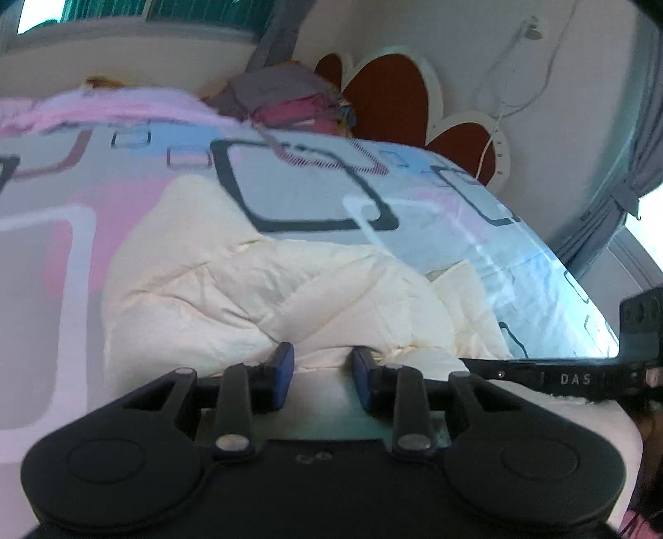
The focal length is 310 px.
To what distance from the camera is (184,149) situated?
1.259ft

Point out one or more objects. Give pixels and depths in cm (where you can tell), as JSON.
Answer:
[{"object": "cream padded garment", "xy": [257, 285]}, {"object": "patterned bed cover", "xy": [311, 194], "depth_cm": 41.1}, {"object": "red flower-shaped headboard", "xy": [385, 95], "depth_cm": 132.1}]

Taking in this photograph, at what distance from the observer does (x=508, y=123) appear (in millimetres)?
968

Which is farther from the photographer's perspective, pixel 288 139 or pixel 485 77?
pixel 485 77

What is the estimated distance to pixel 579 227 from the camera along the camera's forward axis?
0.787 meters

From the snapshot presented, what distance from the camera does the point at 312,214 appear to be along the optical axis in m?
0.372

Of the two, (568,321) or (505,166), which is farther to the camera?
(505,166)

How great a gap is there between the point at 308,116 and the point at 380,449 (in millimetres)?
1431

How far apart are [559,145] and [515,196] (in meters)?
0.290

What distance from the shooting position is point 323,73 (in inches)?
62.50

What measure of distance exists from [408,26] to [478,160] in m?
0.885

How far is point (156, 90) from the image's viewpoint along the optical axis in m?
0.606

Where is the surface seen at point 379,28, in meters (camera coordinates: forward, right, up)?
(1.307, 0.296, 1.440)

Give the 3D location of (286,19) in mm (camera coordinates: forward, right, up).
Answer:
(1298, -239, 1513)

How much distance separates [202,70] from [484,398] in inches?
75.55

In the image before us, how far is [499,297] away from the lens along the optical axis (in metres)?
0.400

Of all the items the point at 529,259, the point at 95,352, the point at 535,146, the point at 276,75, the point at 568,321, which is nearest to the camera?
the point at 95,352

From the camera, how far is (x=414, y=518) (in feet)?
0.133
